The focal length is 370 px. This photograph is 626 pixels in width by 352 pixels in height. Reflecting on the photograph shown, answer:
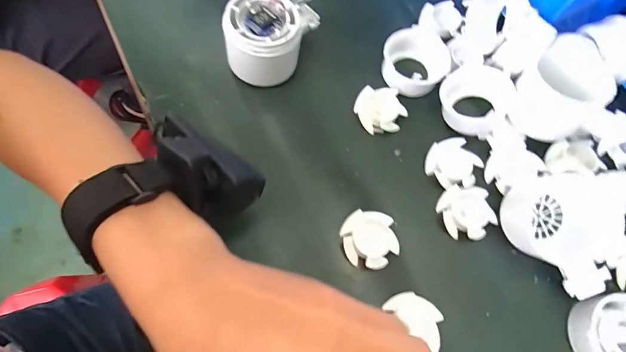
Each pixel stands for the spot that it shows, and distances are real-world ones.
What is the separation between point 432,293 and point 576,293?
9.6cm

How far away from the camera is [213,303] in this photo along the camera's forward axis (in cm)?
15.8

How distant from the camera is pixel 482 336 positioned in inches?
10.96

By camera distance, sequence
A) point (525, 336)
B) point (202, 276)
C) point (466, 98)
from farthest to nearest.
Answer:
point (466, 98), point (525, 336), point (202, 276)

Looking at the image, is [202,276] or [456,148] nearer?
[202,276]

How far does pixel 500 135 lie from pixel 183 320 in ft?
0.89

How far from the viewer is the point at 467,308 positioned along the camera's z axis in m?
0.28

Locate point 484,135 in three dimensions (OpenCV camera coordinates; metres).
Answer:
(0.143, -0.034, 0.306)

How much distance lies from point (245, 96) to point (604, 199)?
0.976 ft

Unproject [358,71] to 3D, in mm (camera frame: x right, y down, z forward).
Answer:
(39, -90, 315)

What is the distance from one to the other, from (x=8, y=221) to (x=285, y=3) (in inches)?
40.87

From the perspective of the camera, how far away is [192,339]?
0.15m

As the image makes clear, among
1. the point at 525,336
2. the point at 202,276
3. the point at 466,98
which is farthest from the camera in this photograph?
the point at 466,98

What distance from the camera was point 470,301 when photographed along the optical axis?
28.5cm

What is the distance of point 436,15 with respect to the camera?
34.6 cm

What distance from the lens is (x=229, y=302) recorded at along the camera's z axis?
0.16 meters

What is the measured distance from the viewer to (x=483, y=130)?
30.6 cm

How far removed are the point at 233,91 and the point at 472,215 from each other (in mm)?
216

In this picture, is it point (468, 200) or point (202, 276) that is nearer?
point (202, 276)

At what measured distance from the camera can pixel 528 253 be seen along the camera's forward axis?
0.28 meters

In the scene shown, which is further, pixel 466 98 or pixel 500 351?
pixel 466 98

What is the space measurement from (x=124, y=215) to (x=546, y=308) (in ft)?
0.94

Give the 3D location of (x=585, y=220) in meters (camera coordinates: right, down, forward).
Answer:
(0.207, 0.034, 0.280)
